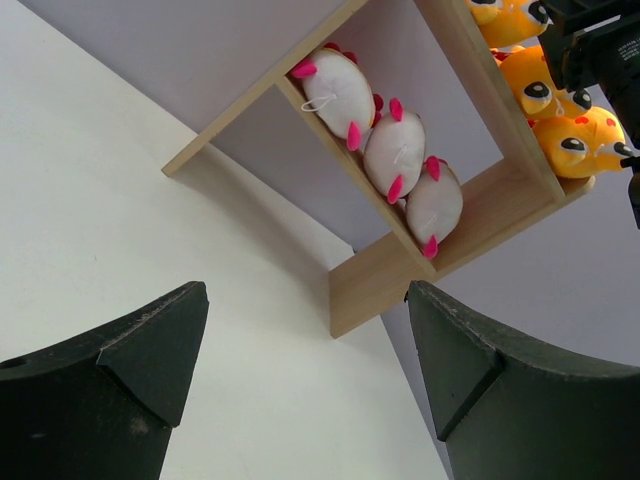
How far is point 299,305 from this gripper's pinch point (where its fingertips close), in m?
0.52

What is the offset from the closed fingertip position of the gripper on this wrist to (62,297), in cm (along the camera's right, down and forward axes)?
(-21.0, 2.7, 17.2)

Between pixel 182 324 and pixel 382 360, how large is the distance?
759mm

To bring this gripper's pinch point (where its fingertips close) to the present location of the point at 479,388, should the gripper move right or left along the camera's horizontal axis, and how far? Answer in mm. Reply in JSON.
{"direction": "right", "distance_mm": 40}

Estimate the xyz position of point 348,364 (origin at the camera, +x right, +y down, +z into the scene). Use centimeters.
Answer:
(4.5, 20.9, 68.7)

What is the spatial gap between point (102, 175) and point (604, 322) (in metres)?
0.89

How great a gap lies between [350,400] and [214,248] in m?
0.32

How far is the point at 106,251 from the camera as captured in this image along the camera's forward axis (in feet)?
1.26

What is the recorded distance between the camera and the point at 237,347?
1.535 ft

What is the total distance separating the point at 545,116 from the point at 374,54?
32.1 cm

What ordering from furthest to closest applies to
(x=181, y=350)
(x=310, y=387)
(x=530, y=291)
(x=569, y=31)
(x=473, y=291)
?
(x=473, y=291)
(x=530, y=291)
(x=310, y=387)
(x=569, y=31)
(x=181, y=350)

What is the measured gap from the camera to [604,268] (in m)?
0.79

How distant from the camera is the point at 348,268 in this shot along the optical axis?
0.81 m

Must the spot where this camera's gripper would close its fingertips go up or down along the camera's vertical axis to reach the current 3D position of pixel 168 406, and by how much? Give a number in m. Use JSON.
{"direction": "down", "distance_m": 0.031}

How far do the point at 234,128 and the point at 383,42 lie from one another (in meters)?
0.31

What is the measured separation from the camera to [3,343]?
0.27 meters

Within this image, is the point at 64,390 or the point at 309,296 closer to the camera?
the point at 64,390

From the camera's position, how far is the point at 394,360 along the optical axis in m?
0.89

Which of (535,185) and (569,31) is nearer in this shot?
(569,31)

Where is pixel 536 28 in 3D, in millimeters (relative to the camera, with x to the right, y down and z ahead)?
(245, -249, 443)

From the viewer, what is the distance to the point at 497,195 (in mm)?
648

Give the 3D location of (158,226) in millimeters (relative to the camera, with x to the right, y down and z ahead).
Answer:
(-199, -23, 472)

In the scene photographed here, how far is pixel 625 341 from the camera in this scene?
0.72 meters

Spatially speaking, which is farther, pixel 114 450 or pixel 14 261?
pixel 14 261

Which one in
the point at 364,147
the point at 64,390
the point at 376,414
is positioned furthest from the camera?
the point at 376,414

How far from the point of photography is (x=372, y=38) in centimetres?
66.9

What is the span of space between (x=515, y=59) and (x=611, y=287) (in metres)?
0.53
